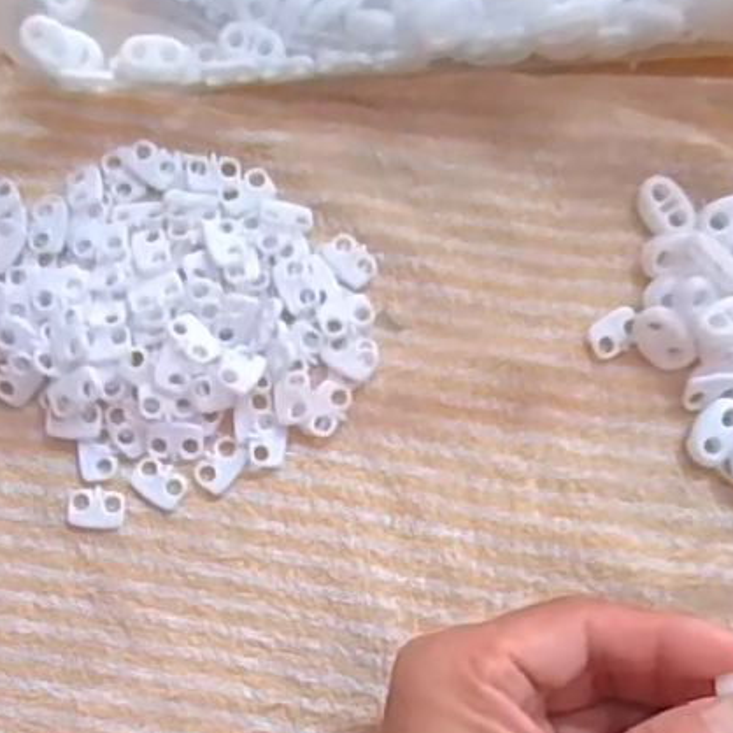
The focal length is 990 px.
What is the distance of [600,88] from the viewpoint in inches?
14.08

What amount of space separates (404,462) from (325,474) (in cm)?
2.6

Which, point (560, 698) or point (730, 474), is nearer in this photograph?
point (560, 698)

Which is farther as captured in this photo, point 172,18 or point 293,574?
point 172,18

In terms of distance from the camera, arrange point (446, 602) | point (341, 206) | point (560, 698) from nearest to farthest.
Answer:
point (560, 698) < point (446, 602) < point (341, 206)

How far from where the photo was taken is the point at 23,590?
305 millimetres

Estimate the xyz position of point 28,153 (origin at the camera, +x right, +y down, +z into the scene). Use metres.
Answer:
(-0.115, -0.072, 0.341)

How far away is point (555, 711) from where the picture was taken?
27.1 cm

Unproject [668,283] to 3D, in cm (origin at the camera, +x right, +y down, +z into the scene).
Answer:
(9.5, -2.6, 32.1)

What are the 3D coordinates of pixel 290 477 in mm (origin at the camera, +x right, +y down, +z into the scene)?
(-25, 36, 315)

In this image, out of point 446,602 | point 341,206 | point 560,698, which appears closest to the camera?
point 560,698

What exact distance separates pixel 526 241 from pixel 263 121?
0.323 feet

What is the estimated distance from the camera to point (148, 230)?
1.079ft

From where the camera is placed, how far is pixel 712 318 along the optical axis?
0.310 metres

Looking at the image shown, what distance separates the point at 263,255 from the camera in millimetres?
327

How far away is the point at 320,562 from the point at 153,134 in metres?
0.154

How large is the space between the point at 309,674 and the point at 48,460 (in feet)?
0.356

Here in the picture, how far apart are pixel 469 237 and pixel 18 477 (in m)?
0.168

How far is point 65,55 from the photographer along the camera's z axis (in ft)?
1.072

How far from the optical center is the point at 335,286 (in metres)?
0.326

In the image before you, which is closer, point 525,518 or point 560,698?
point 560,698

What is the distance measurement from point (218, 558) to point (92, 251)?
0.109m

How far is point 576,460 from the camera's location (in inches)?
12.48
